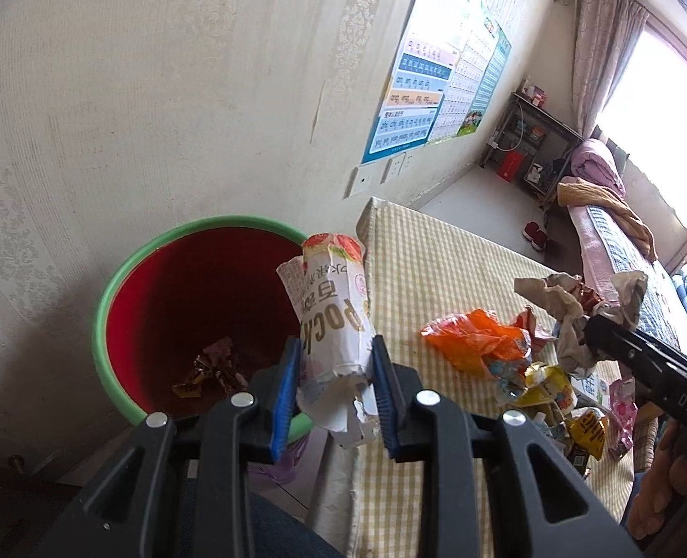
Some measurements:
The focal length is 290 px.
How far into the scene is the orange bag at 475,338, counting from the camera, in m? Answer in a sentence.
The orange bag at 475,338 sits 0.266m from the camera.

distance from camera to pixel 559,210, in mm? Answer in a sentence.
Pixel 559,210 lies at roughly 1611mm from the camera.

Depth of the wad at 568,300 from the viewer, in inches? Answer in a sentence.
The wad at 568,300 lies at roughly 5.3in from the camera.

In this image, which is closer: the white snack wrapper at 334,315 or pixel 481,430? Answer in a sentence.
Between the white snack wrapper at 334,315 and pixel 481,430, the lens is nearest to pixel 481,430.

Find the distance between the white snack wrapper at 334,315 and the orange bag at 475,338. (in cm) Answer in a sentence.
From the white snack wrapper at 334,315 to the orange bag at 475,338 it is 20.6cm.

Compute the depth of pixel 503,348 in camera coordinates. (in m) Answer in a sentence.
Looking through the camera, pixel 503,348 is about 0.238m away.

